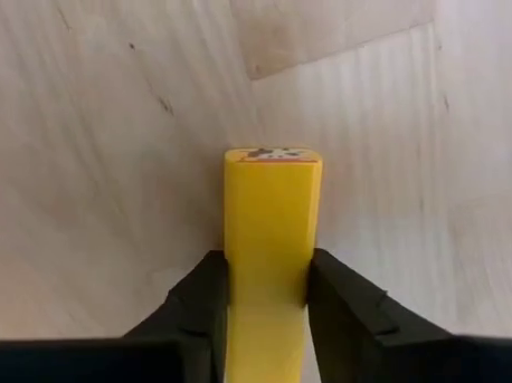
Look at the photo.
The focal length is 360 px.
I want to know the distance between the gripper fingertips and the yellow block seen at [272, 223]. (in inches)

roughly 0.9 in

